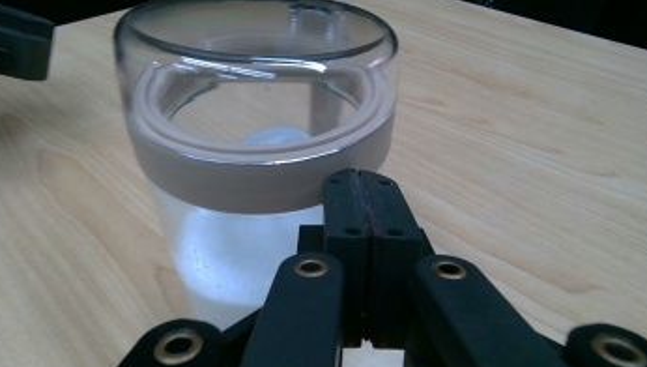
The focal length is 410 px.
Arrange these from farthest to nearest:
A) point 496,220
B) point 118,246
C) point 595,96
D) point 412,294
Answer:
point 595,96
point 496,220
point 118,246
point 412,294

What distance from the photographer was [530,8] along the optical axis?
150.5 cm

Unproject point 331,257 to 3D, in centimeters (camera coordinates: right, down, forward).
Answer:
(0.2, 1.4, 7.6)

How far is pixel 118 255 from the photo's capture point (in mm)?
185

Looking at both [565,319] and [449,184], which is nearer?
[565,319]

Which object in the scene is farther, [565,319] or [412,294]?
[565,319]

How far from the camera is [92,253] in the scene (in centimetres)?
18.5

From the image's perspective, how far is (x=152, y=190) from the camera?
0.218 metres

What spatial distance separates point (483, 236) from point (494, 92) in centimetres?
15.8

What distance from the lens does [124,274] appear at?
17.7 cm

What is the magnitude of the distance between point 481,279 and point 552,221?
6.59 inches

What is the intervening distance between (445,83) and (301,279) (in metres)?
0.289

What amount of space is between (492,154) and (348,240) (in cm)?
20.4

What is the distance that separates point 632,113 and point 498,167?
14.0 centimetres

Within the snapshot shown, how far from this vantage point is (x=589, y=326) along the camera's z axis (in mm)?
60

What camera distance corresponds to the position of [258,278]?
143mm

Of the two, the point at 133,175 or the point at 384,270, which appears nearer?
the point at 384,270

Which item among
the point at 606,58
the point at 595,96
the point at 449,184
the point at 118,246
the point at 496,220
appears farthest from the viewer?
the point at 606,58

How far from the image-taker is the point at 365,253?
3.14 inches

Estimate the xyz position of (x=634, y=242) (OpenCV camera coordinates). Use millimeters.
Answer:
(156, 30, 202)

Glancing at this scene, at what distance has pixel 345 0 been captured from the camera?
0.464 meters

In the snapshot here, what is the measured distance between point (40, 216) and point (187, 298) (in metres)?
0.096

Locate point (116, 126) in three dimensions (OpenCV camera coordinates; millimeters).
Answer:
(-134, -37, 264)
